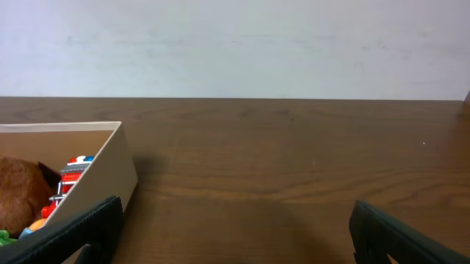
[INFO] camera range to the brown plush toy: 25.4 centimetres
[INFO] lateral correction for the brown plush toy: left
